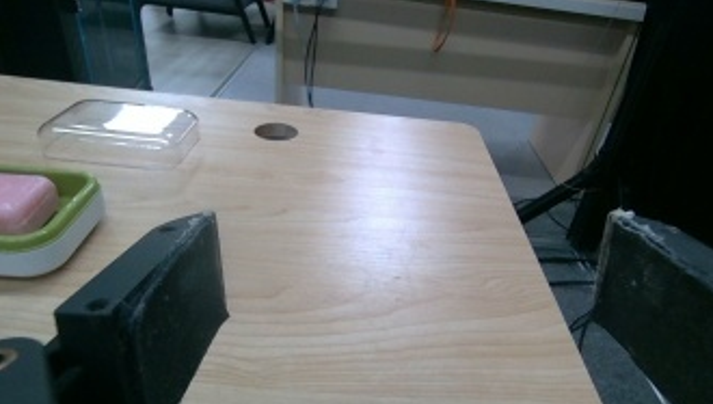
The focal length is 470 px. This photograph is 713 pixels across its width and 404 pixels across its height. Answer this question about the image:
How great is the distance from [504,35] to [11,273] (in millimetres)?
1450

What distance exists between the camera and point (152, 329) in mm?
72

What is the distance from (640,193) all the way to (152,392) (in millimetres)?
1421

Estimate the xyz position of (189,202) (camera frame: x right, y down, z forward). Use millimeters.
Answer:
(-142, 0, 410)

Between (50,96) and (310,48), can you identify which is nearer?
(50,96)

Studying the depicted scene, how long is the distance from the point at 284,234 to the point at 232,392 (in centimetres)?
14.7

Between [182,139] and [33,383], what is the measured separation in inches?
17.26

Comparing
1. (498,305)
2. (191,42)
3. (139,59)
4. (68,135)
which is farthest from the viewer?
(191,42)

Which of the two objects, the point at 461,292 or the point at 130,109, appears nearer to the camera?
the point at 461,292

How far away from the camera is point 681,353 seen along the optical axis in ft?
0.241

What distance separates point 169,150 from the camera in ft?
1.493

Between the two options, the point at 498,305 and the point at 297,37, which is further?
the point at 297,37

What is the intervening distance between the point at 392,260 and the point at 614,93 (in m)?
1.451

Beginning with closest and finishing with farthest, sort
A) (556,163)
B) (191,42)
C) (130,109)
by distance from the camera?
1. (130,109)
2. (556,163)
3. (191,42)

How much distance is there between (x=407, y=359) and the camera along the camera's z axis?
0.914ft

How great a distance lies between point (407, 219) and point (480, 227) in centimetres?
6.5

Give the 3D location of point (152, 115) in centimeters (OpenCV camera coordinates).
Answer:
(-20.7, -8.7, 49.3)

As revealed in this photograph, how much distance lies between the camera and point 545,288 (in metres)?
0.343

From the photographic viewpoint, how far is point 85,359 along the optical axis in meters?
0.066

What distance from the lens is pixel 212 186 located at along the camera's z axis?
0.433 metres

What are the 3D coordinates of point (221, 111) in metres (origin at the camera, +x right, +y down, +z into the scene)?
(-0.163, -0.110, 0.585)

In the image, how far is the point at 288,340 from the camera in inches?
11.24

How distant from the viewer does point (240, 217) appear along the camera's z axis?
394 mm
